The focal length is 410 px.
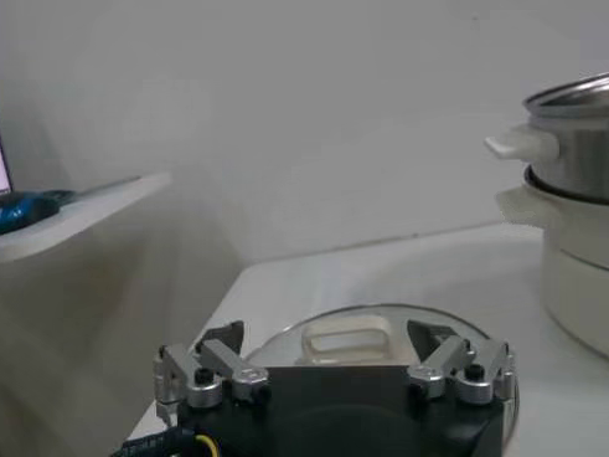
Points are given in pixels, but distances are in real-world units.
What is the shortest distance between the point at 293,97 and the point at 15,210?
43.0 centimetres

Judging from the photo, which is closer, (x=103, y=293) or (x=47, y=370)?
(x=103, y=293)

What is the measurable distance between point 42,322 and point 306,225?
659 millimetres

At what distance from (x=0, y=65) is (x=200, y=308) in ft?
1.911

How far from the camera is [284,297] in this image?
24.40 inches

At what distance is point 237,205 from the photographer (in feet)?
2.481

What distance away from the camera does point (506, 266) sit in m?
0.546

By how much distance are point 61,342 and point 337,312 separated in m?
0.734

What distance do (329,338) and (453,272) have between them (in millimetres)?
258

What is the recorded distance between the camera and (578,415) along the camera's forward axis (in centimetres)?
30.6

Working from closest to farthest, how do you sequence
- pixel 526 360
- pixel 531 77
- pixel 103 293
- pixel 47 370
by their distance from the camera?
pixel 526 360 → pixel 531 77 → pixel 103 293 → pixel 47 370

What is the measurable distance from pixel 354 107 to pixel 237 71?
204mm

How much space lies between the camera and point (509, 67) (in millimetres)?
619

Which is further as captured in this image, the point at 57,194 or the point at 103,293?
the point at 103,293

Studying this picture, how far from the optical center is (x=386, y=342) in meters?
0.371

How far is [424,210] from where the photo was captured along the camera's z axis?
27.84 inches

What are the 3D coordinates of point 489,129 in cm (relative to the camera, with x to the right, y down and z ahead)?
(29.6, -15.8, 65.1)

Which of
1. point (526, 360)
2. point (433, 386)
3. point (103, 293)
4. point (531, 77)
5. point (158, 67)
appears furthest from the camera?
point (103, 293)

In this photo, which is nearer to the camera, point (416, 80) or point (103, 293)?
point (416, 80)

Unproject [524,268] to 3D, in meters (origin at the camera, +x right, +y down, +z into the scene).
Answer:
(0.286, 0.052, 0.528)

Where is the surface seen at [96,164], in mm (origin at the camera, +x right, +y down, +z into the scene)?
(-396, -121, 772)

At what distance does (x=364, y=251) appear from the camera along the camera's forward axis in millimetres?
712

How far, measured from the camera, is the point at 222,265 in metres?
0.800
